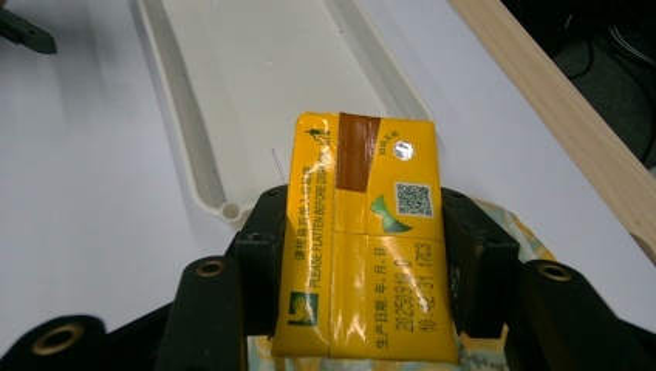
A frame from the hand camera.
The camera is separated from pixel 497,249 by 68mm.
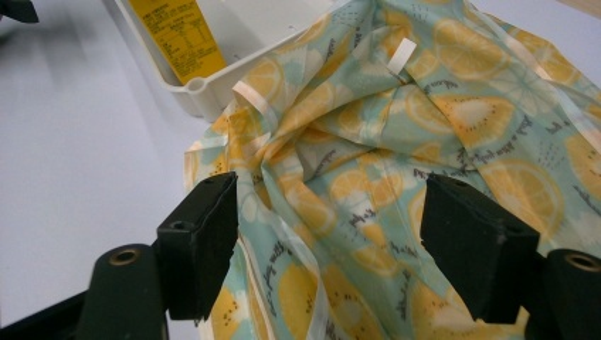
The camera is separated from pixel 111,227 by 224mm.
